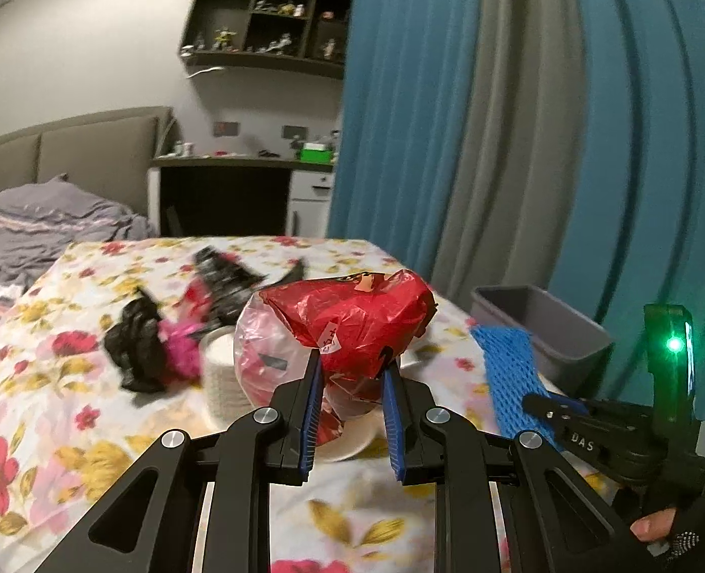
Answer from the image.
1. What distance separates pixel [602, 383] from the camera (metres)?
0.402
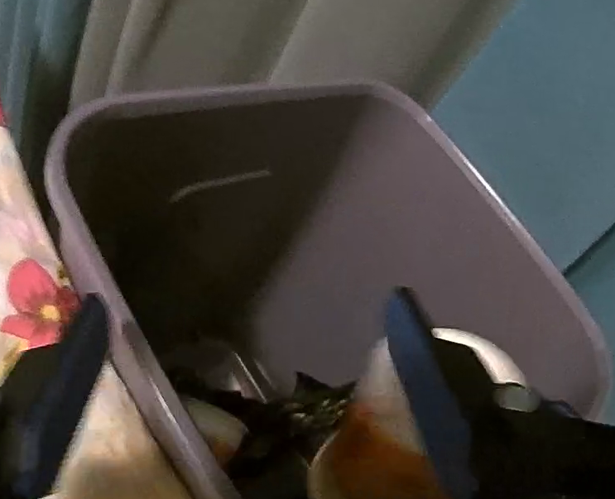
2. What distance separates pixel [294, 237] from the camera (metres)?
0.375
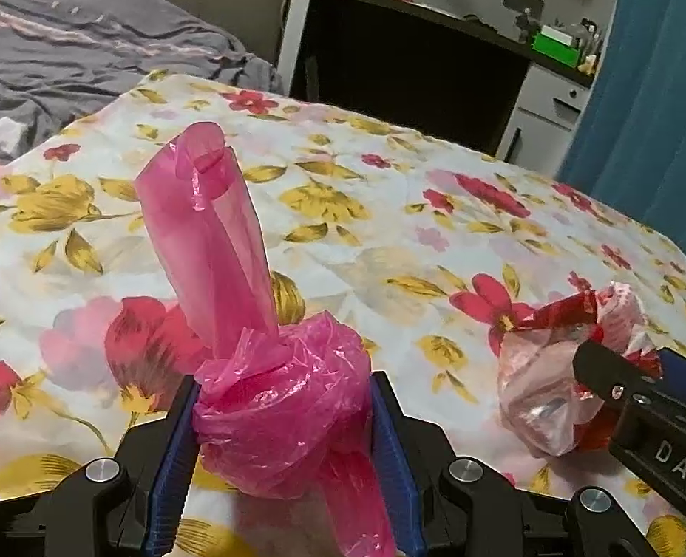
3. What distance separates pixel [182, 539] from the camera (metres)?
0.121
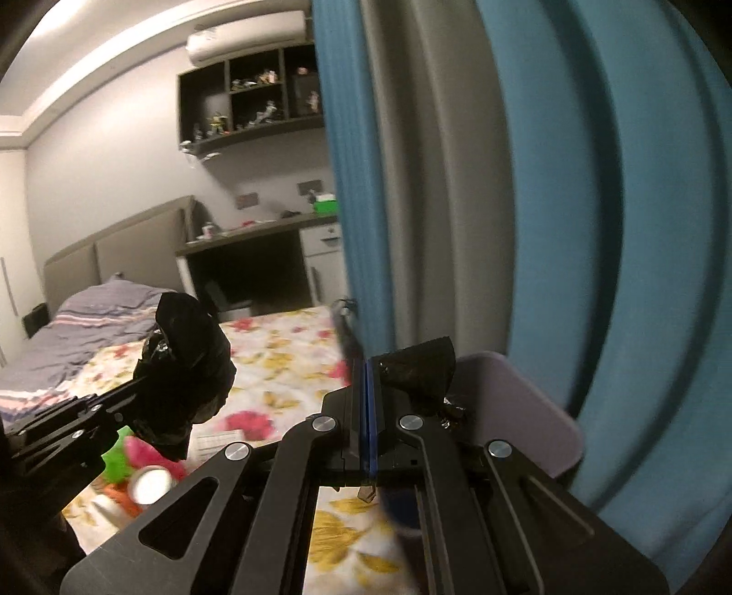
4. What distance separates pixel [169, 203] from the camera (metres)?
1.569
